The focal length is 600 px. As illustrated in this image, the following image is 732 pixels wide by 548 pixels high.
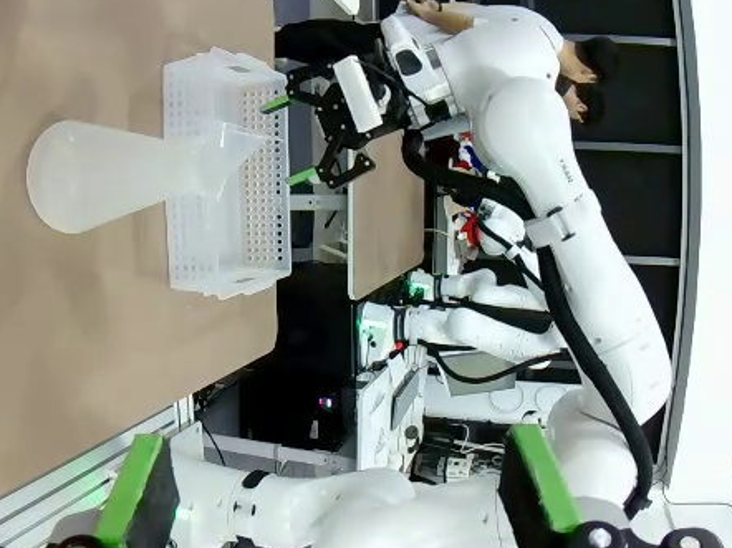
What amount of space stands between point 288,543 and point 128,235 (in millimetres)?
486

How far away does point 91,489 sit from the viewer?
28.55 inches

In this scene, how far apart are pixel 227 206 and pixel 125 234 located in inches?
9.11

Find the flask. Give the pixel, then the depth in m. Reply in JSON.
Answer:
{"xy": [103, 173], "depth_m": 0.563}

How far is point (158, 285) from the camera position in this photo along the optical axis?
665mm

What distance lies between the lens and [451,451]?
4536 mm

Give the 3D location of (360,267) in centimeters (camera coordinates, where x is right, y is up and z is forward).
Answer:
(-1.8, 2.1, 192.8)

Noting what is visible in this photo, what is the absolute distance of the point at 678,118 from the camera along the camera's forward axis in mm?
4568

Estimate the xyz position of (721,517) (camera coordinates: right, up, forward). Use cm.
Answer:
(301.1, -202.5, 414.3)

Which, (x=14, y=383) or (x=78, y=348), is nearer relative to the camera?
(x=14, y=383)

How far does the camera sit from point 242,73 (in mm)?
759

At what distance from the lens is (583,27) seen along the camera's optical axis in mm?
4705

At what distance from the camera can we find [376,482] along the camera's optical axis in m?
0.809

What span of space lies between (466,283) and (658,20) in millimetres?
3575

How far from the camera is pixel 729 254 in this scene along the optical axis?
13.995 ft

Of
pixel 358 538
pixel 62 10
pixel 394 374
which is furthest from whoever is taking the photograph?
pixel 394 374

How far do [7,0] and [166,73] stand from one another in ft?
0.817

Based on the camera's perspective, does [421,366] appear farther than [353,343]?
Yes
